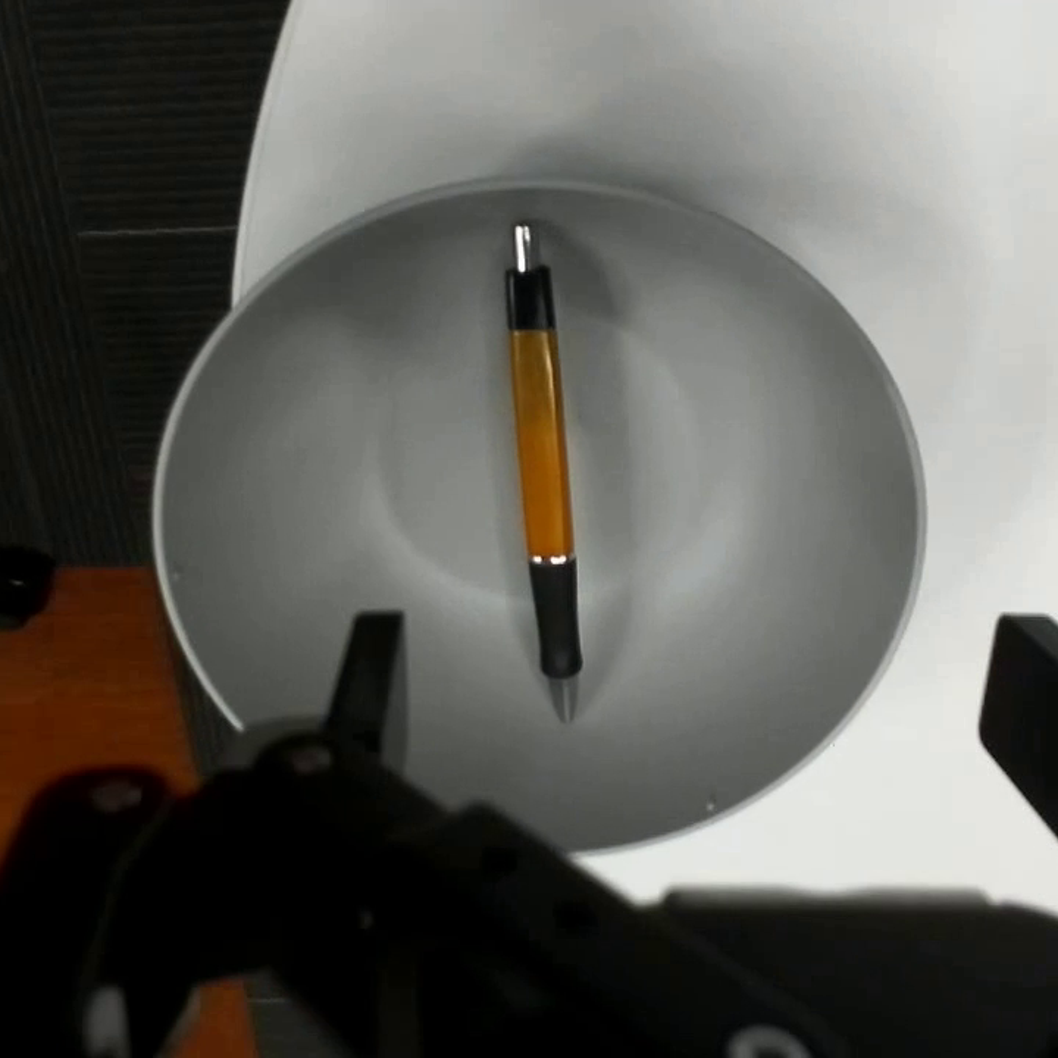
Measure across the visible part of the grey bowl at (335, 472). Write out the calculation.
True size ~ 16.6 cm
Edge pixels: (194, 365), (900, 629)
Apparent size = sqrt((900 - 194)**2 + (629 - 365)**2) = 754 px
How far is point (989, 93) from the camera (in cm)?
25.4
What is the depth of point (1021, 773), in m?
0.149
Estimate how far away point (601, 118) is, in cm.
26.1
